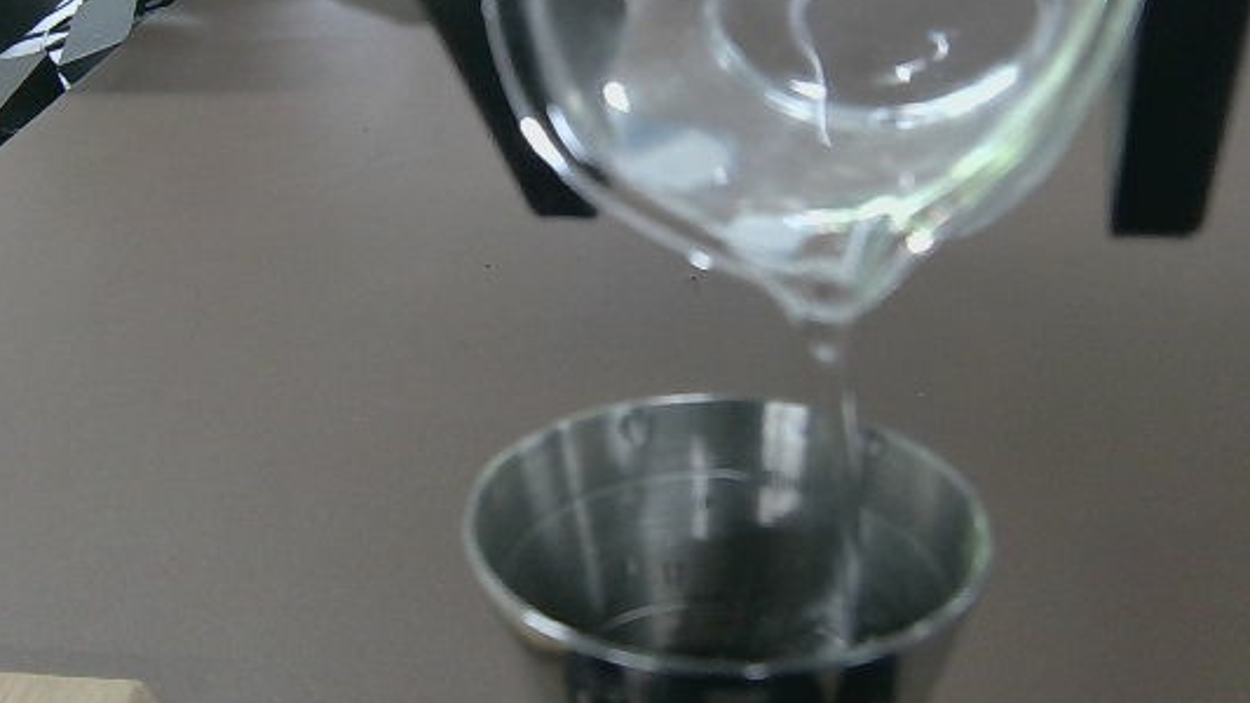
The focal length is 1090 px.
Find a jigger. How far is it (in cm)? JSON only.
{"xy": [732, 584], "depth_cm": 12.4}
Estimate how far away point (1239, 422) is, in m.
0.361
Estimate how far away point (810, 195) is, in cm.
11.2
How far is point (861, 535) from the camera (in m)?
0.116
